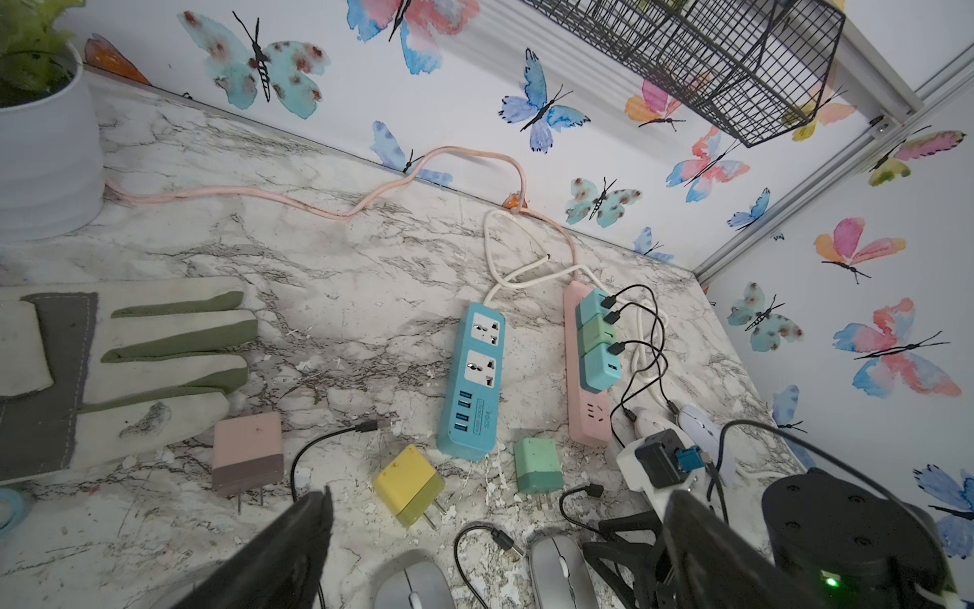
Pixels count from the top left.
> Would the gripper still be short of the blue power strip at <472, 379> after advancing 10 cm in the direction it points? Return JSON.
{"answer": true}
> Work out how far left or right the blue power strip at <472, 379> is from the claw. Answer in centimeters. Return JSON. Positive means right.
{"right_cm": -2.0}
